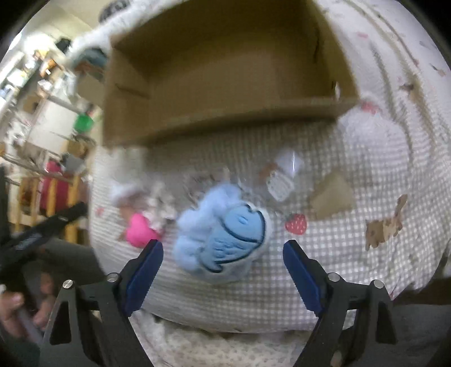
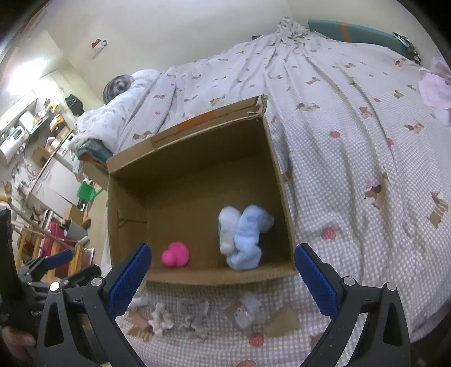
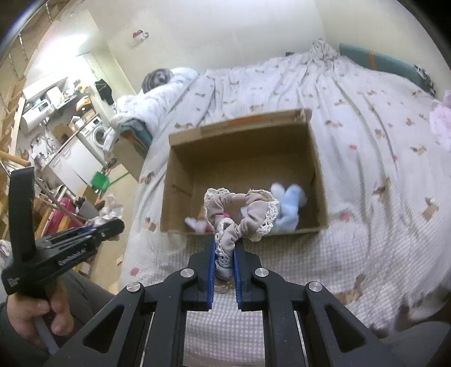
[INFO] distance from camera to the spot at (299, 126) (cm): 27.0
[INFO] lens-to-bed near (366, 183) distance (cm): 27.9
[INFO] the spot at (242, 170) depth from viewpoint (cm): 39.1
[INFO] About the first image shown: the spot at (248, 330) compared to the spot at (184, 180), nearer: spot at (248, 330)
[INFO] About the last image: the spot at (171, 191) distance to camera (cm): 34.2
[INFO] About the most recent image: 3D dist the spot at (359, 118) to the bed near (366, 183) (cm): 30.6
